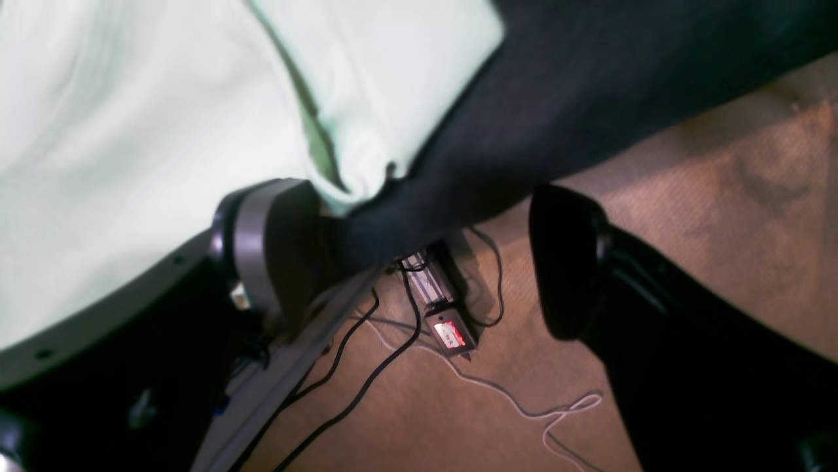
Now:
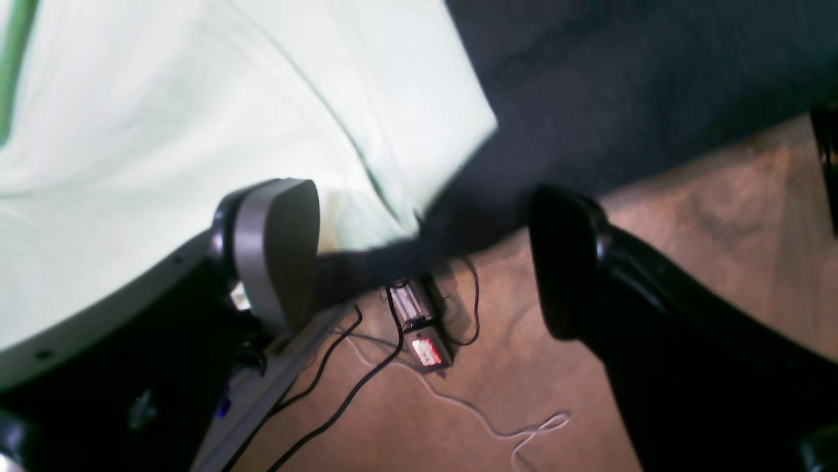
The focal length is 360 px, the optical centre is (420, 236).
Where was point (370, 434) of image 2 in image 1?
[397, 416]
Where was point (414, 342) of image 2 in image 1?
[436, 325]
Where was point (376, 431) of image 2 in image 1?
[403, 413]
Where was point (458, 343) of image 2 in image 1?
[482, 325]
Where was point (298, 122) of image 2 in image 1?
[245, 59]
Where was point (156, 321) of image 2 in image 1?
on the gripper
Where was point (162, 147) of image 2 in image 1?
[96, 109]
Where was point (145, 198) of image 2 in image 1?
[88, 174]
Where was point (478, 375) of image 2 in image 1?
[505, 356]
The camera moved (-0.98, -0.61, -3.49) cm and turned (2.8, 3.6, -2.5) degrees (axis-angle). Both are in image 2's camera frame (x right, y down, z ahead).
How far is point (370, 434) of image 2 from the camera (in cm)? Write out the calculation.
Match in image 1: (397, 416)
Lens distortion: small
Without the rotation = (397, 416) rotated by (-2.8, -3.6, 2.5) degrees = (365, 438)
Disparity in x = 365 - 370 = -5 px, too small to triangulate
Estimated depth: about 117.1 cm
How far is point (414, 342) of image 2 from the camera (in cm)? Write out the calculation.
Match in image 1: (436, 325)
Lens distortion: small
Without the rotation = (436, 325) rotated by (-2.8, -3.6, 2.5) degrees = (409, 344)
Disparity in x = 409 - 414 = -5 px, too small to triangulate
Estimated depth: about 95.0 cm
